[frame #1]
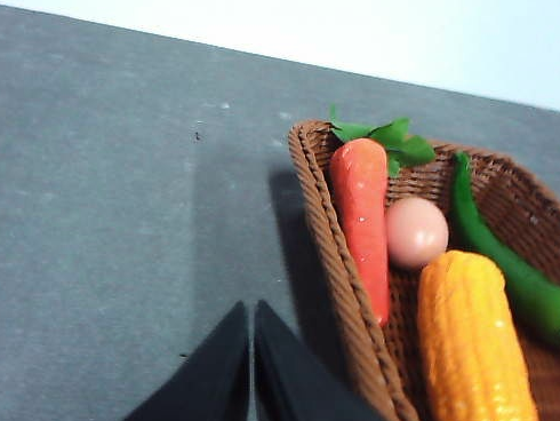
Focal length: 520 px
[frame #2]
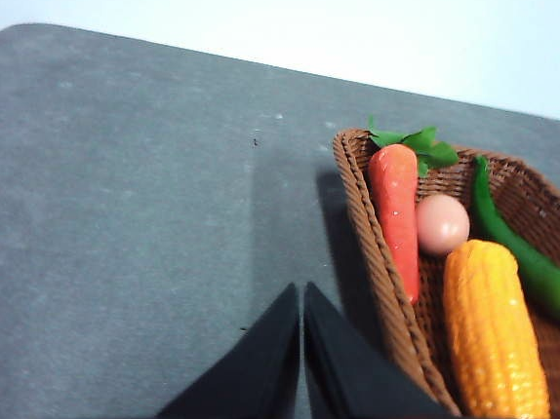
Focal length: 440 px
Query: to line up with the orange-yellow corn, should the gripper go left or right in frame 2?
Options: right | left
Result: right
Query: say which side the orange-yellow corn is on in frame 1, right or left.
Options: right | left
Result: right
